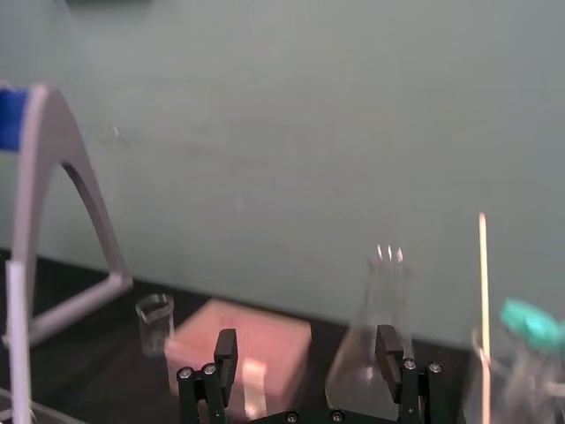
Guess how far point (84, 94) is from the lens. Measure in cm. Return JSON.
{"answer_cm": 80.1}
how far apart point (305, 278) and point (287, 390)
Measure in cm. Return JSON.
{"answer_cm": 45.1}
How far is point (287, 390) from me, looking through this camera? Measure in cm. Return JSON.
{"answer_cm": 29.5}
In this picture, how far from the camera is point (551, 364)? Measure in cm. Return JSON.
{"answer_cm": 24.2}
